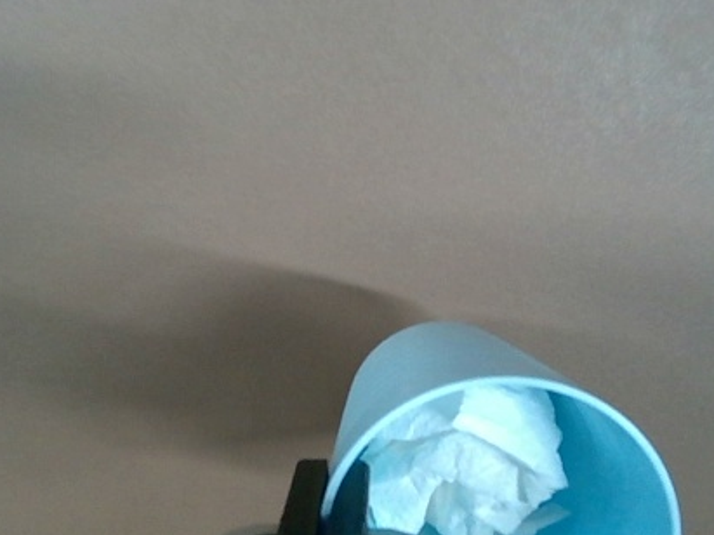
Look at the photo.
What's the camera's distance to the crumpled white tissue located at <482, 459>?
18.0cm
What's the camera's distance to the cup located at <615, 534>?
16.3cm
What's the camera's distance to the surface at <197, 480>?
25.7cm
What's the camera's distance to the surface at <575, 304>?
24.7cm
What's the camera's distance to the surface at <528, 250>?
24.0cm
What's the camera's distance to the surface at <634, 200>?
23.8cm
